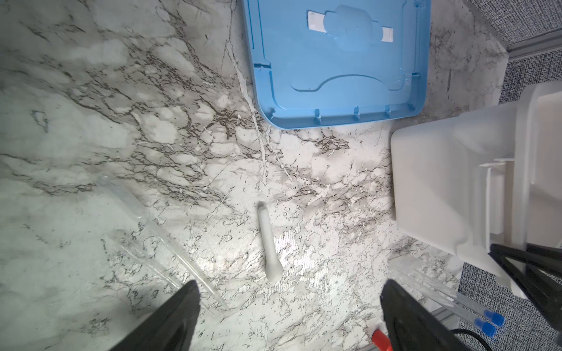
Q1. Does a band rising from the image's bottom edge touch the blue lid located at (340,59) before it touches the white pestle located at (274,268)?
A1. No.

Q2. Placing a thin print of this photo face down on a lightbox and looking down through the paper, which side would the white bin located at (477,165) appear on: left or right?
A2. Left.

